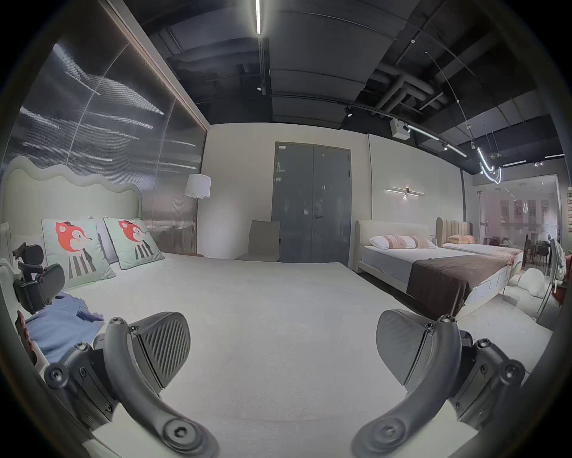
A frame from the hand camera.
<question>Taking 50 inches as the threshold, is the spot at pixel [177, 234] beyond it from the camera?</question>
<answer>Yep</answer>
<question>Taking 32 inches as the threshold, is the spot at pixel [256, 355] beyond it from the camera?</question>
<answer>Nope</answer>
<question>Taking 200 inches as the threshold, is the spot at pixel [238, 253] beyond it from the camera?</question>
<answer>Nope</answer>
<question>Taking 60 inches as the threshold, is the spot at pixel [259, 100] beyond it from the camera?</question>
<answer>Yep</answer>
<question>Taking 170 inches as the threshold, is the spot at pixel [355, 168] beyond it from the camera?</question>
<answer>Nope</answer>
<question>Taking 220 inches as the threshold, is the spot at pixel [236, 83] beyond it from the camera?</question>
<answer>Nope</answer>
